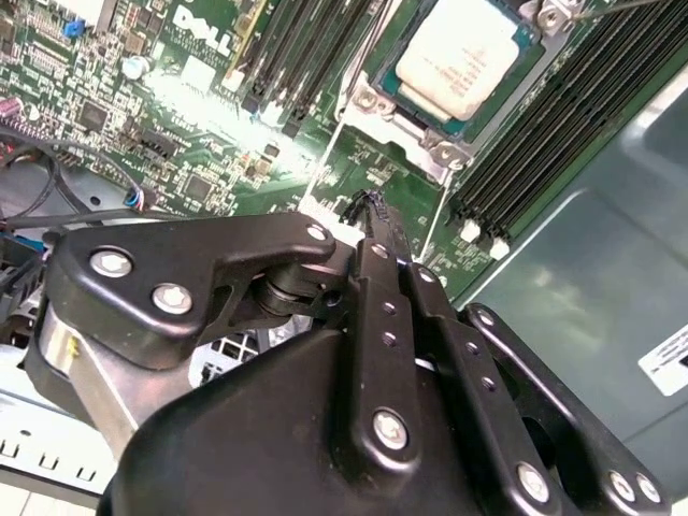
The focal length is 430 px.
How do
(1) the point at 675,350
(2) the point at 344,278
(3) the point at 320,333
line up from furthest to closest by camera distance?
1. (1) the point at 675,350
2. (2) the point at 344,278
3. (3) the point at 320,333

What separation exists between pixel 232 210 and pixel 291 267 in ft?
0.430

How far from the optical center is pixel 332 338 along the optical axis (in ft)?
0.297

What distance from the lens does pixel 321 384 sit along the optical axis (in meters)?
0.077

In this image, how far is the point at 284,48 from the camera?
186 mm

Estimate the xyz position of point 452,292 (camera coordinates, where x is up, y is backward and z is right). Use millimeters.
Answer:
(-23, -260, 67)

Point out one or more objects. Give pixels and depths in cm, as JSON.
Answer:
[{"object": "cpu", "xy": [464, 55], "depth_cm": 18.4}]

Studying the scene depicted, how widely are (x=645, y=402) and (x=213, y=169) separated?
208 mm

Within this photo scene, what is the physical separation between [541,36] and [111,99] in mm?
199

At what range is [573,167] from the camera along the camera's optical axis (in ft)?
0.712

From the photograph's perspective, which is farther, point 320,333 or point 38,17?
point 38,17

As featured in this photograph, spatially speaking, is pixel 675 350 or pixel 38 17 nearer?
pixel 675 350

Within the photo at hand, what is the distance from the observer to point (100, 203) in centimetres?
24.4

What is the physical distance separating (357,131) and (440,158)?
0.141ft

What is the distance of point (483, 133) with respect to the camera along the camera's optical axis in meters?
0.208

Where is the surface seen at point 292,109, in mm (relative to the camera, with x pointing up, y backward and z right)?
(65, -190, -22)

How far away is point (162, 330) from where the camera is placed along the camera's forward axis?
67 millimetres

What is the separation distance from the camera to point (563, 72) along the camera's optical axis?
0.636 feet
